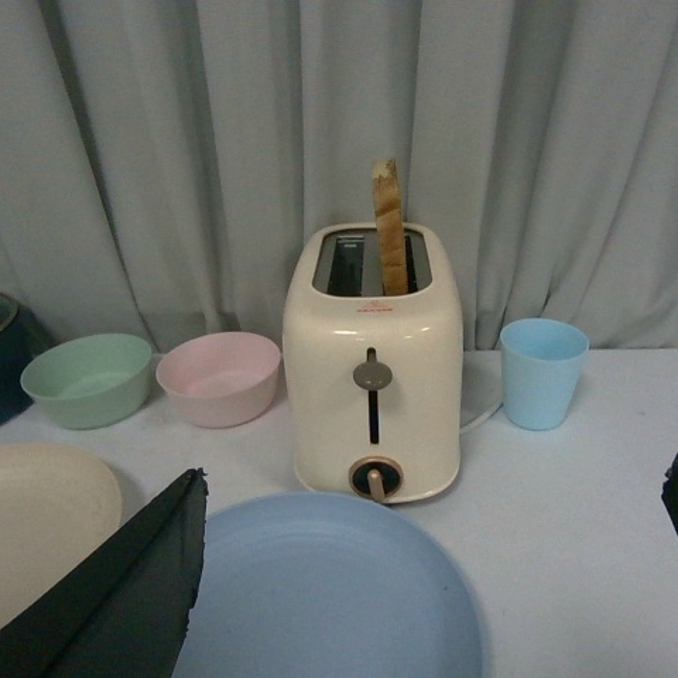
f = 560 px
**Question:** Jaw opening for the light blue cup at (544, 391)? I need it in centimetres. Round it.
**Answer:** Roughly 7 centimetres.

